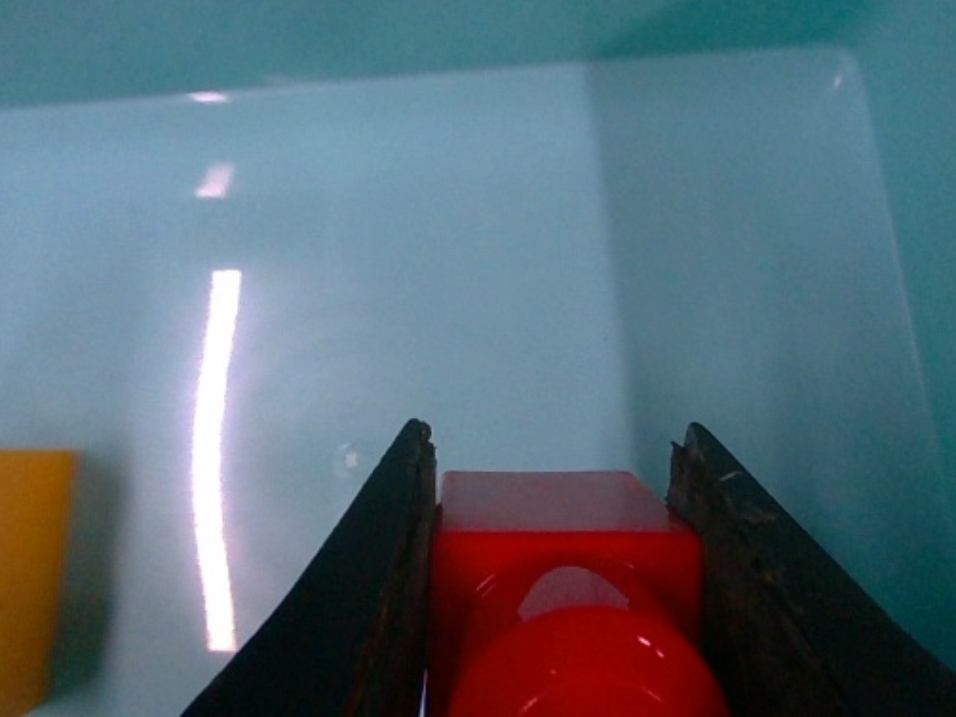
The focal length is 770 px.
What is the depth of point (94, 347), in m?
0.224
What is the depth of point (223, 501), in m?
0.209
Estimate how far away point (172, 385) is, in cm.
21.9
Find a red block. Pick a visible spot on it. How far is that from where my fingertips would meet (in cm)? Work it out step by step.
Where the fingertips would meet: pixel (555, 452), depth: about 10.1 cm
Red block: pixel (563, 573), depth: about 7.4 cm
Ahead = object depth - fingertip depth = 7.4 - 10.1 = -2.7 cm
Right of the fingertips: about -0.2 cm
Down from the fingertips: about 0.6 cm
Distance = sqrt(ahead^2 + right^2 + down^2) = sqrt((-2.7)^2 + (-0.2)^2 + 0.6^2) = 2.8 cm
